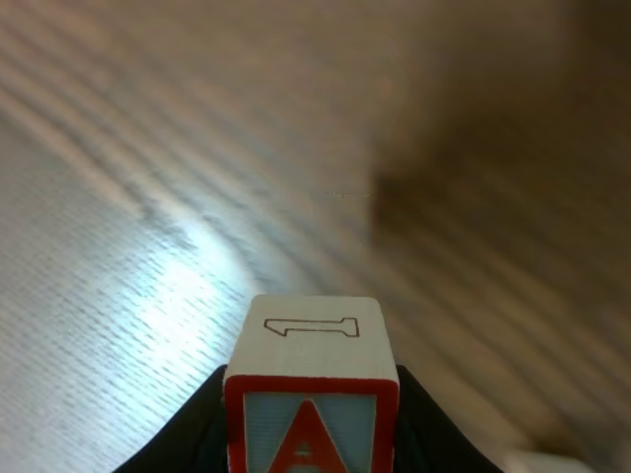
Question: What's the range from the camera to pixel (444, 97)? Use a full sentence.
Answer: Measured from the camera, pixel (444, 97) is 14.7 cm away.

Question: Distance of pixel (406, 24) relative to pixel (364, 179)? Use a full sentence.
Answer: From pixel (364, 179) to pixel (406, 24) it is 5.3 cm.

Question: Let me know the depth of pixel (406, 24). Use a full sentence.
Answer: The distance from the camera to pixel (406, 24) is 14.3 cm.

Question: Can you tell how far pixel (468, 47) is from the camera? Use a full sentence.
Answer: Relative to the camera, pixel (468, 47) sits at a depth of 14.3 cm.

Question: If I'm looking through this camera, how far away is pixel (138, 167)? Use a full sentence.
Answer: In this image, the depth of pixel (138, 167) is roughly 16.0 cm.

